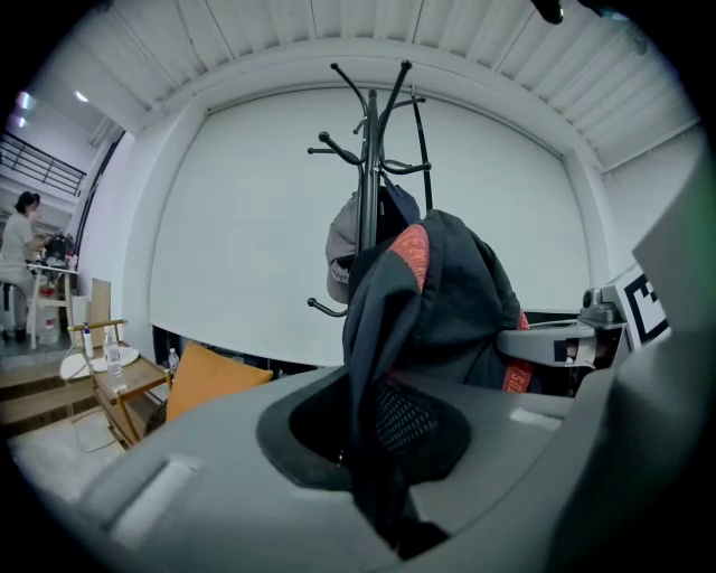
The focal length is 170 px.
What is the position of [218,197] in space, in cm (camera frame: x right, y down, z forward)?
(-80.9, -50.7, 75.8)

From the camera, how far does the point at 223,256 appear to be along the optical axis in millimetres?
731

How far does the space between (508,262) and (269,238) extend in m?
1.25

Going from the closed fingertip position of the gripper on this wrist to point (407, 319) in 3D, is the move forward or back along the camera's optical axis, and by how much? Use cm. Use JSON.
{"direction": "back", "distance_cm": 2.4}

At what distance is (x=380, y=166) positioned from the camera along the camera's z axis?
0.34m

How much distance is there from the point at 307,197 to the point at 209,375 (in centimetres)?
85.6

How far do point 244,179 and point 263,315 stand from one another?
772 millimetres

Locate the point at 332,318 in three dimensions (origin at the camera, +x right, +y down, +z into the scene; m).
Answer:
(-0.104, 0.146, 0.706)

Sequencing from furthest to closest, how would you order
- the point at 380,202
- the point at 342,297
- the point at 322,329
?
the point at 322,329, the point at 342,297, the point at 380,202

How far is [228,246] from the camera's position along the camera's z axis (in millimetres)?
735

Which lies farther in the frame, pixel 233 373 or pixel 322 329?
pixel 322 329

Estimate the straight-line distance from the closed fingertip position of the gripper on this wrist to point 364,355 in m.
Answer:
0.03

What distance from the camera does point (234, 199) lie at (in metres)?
0.76

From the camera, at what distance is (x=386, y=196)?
1.079 feet

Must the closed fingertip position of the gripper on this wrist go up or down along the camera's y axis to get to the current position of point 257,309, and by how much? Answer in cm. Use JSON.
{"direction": "down", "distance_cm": 6.3}

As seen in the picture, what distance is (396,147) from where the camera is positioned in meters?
0.77

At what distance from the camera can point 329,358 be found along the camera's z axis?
2.271ft

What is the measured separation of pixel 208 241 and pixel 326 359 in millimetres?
887

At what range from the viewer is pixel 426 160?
769 mm

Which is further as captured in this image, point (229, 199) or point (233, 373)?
point (229, 199)

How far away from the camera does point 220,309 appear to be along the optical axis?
2.317ft

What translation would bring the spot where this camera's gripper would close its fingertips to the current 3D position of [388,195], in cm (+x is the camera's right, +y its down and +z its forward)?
(5.7, -23.6, 21.1)

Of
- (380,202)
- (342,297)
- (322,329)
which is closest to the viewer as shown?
(380,202)

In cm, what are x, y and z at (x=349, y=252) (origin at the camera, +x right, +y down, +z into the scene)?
(-1.7, -7.0, 36.7)

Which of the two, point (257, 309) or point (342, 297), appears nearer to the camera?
point (342, 297)

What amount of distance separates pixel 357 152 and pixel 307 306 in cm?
82.8

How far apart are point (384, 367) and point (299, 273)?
0.70 metres
